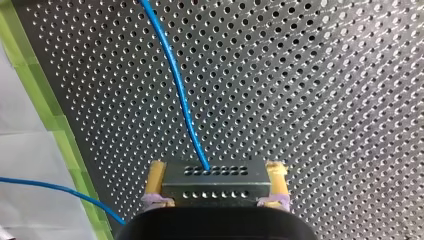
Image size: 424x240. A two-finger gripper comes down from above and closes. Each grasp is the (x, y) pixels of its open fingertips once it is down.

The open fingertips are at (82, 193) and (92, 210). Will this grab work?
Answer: No

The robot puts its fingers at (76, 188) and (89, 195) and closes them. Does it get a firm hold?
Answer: No

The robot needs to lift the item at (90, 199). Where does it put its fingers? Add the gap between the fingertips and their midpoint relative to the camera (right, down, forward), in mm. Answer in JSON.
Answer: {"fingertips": [[79, 199], [86, 184]], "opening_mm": 46, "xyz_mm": [-251, 123, 584]}

